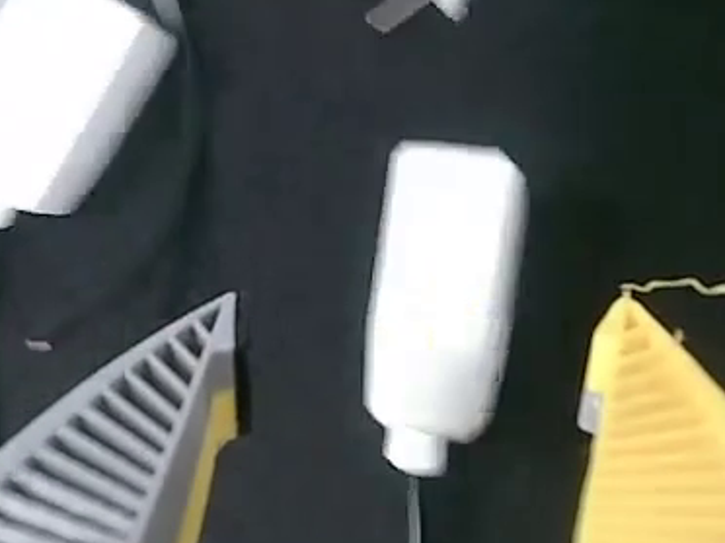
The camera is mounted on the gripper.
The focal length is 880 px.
Query: From this vantage point, how far off is the white outlet socket @ (447, 292)? (in cm) Tell me briefly.
Result: Maybe 16.9 cm.
Query: The surface at (550, 191) is how far from the camera? (in cm) Tell me briefly.
Result: 18.8 cm or so.
Query: Which is further into the scene, the surface at (492, 123) or the surface at (622, 325)? Answer in a sentence.
Result: The surface at (492, 123), it's more distant.
Query: Give me the direct distance from the surface at (449, 121) to the white outlet socket @ (447, 292). (in cm) Tell me briefly.
Result: Roughly 4.6 cm in a straight line.
Query: What's the distance from my viewpoint to the surface at (100, 466)? (in cm) Tell me briefly.
Result: Roughly 9.6 cm.
